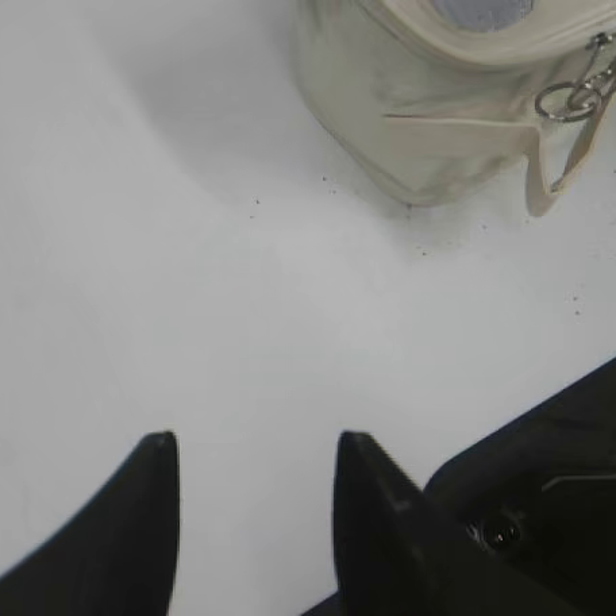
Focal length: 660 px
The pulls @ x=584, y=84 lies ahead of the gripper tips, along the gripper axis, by 25.5 cm.
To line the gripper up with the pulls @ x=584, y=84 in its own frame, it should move 16.8 cm to the right and 5.7 cm up.
